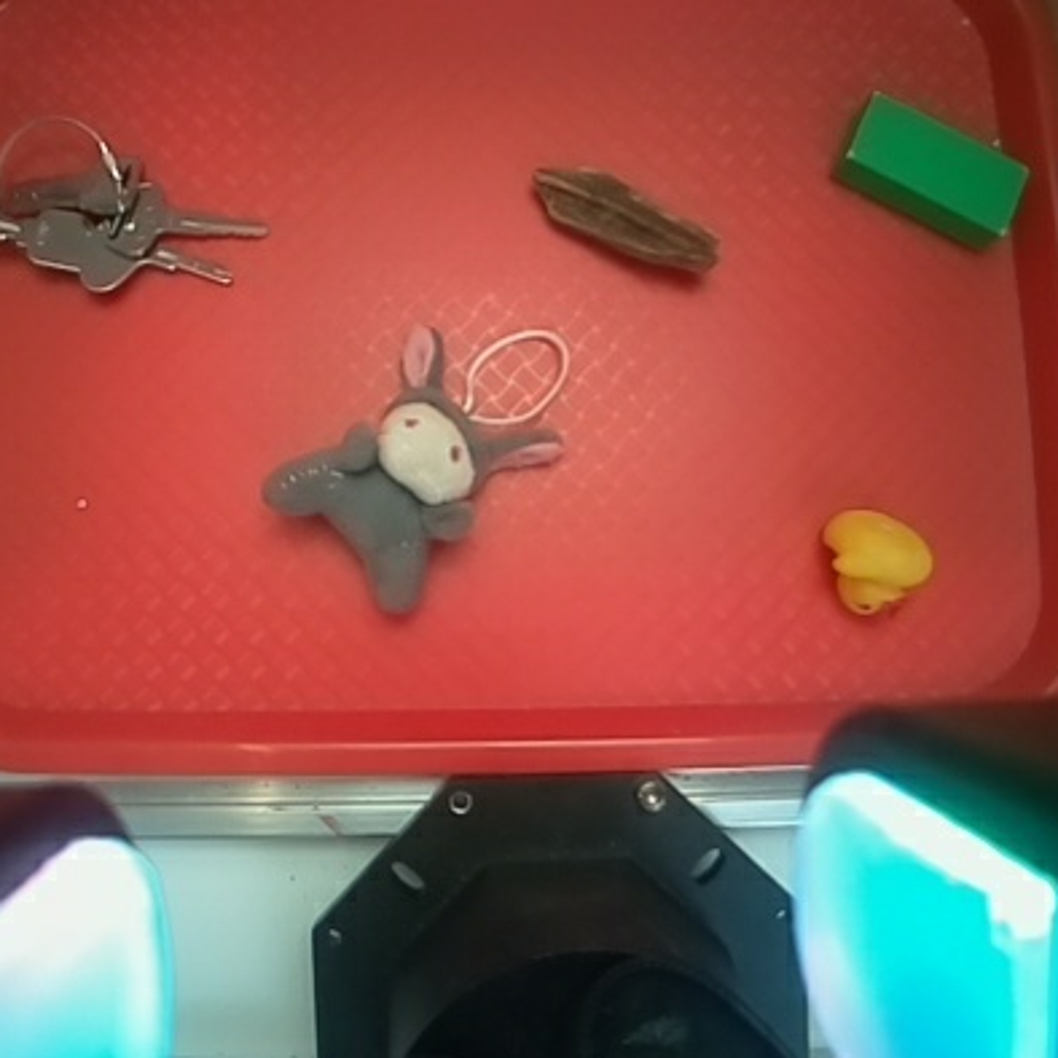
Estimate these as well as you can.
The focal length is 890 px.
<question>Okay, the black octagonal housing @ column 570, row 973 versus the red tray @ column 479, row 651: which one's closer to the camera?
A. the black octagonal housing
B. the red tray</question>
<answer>A</answer>
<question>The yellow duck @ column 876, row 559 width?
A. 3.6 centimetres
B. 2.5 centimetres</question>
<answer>B</answer>
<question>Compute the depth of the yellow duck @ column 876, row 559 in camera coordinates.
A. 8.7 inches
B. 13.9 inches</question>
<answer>A</answer>
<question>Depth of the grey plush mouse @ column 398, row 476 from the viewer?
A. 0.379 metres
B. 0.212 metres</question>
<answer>B</answer>
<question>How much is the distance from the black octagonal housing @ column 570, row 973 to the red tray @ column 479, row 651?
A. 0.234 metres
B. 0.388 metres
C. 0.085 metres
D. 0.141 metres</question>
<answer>C</answer>
